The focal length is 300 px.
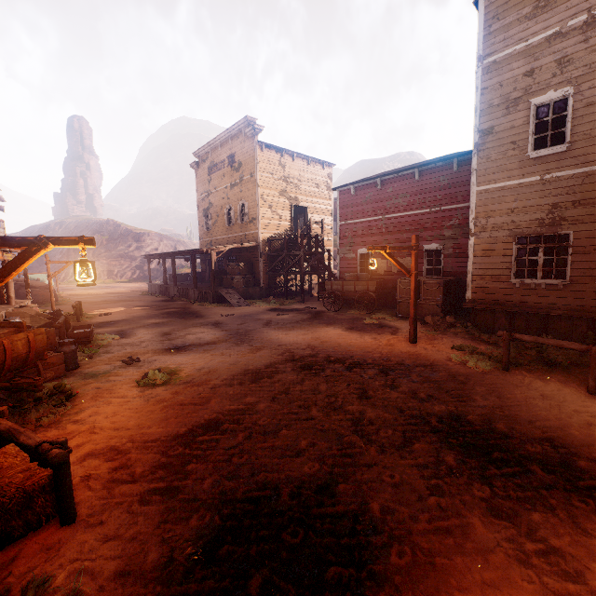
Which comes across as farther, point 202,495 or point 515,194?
point 515,194

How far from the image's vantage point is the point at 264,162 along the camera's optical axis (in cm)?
2136

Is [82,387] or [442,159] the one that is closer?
[82,387]

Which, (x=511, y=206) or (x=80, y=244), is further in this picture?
(x=511, y=206)

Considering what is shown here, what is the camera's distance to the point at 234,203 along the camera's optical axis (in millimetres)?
23625

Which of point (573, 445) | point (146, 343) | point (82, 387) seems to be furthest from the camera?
point (146, 343)

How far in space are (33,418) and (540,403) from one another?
29.3ft

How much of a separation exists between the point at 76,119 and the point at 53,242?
105001 mm

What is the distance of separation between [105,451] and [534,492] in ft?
18.1

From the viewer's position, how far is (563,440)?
430 cm

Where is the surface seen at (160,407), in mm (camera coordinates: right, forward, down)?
(-2580, 5598, 2055)

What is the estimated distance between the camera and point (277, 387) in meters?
6.37

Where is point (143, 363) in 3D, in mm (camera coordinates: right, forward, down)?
(-4178, 8078, 1780)

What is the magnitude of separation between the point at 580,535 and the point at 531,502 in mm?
429

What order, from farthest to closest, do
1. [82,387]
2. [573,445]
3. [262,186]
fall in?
[262,186] → [82,387] → [573,445]

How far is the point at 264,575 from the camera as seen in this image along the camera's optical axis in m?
2.53

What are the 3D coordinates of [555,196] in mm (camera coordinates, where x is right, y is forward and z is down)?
(7615, 8812, -3016)

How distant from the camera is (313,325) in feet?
41.2

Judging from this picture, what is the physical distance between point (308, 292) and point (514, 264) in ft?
54.2

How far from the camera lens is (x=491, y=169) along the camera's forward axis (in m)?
9.94

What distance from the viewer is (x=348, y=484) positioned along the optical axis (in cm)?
355

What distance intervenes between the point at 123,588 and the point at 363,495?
2.38 meters

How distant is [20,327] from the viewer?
571 centimetres
